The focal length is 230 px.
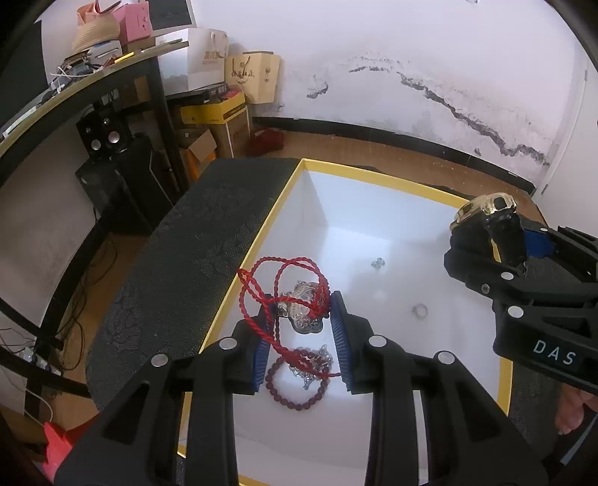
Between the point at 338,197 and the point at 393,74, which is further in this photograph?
the point at 393,74

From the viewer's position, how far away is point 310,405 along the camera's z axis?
18.8 centimetres

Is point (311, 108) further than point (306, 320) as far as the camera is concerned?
Yes

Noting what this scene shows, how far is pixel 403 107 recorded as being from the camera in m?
1.198

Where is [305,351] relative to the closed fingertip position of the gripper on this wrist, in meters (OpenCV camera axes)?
(0.006, 0.084, 0.094)

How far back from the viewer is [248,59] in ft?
3.301

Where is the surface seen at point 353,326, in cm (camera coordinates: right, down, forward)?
(2.2, 3.5, 8.7)

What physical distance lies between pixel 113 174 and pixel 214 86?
0.682 metres

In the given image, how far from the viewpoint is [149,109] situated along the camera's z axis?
564 mm

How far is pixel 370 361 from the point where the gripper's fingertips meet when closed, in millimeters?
67

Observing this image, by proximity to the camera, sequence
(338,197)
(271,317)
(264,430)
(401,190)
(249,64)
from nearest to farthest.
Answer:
(271,317) → (264,430) → (401,190) → (338,197) → (249,64)

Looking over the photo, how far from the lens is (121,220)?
2.721 feet

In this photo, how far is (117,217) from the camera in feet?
2.650

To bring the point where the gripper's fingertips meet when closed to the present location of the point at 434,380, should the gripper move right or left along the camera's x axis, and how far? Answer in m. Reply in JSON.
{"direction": "right", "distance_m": 0.046}

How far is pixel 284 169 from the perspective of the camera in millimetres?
442

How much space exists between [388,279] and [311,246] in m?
0.113

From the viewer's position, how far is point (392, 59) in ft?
3.178

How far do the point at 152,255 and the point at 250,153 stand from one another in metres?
1.139

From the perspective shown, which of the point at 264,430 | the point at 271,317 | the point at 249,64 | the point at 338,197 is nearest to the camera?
the point at 271,317

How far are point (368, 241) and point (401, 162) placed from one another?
4.047 feet

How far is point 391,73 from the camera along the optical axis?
1.043 metres

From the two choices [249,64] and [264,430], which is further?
[249,64]

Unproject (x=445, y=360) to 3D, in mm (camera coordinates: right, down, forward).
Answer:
(51, 42, 60)

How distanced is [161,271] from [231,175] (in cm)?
23.6

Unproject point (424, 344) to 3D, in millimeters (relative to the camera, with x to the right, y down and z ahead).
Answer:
(149, 123, 223)

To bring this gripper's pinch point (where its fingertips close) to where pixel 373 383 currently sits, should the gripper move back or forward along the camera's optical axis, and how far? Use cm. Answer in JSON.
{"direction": "back", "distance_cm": 6.8}

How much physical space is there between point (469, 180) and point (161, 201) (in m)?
1.848
